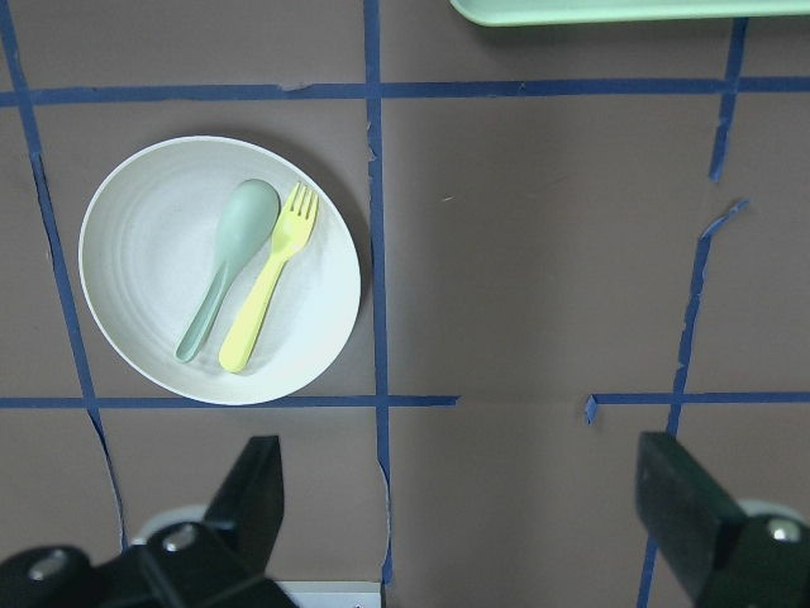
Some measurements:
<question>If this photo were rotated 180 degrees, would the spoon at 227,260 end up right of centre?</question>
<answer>yes</answer>
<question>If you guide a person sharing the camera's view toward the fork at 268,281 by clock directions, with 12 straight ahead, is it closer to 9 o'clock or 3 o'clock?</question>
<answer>9 o'clock</answer>
